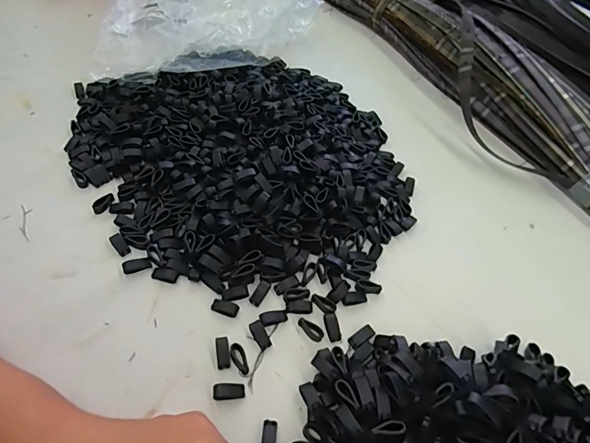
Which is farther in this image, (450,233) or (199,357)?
(450,233)

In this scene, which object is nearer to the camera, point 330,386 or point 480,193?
point 330,386

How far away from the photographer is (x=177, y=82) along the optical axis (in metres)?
0.513

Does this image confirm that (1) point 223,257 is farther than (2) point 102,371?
Yes

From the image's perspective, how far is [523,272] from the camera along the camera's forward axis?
0.435m

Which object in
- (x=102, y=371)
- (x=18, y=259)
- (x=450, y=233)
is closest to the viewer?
(x=102, y=371)

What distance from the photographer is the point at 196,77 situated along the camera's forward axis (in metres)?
0.519

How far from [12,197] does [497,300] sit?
479mm

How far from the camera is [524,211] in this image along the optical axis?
48.7 cm

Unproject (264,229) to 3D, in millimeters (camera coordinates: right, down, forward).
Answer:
(-30, 7, 393)

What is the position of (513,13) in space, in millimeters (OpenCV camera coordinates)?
(379, -361, 703)

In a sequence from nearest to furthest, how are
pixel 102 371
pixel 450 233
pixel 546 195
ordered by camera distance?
pixel 102 371 < pixel 450 233 < pixel 546 195

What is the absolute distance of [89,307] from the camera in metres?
0.345

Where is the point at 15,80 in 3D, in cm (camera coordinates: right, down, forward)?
(-35.0, -17.7, 49.3)

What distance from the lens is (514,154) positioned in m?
0.537

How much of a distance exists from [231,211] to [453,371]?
0.752 ft

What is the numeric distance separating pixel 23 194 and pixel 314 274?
29.5 centimetres

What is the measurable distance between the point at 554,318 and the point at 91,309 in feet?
1.366

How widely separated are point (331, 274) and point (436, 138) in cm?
26.1

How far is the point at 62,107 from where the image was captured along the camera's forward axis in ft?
1.545

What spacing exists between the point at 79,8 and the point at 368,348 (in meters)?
0.659

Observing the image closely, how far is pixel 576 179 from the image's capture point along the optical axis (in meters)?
0.482

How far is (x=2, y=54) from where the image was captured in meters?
0.515
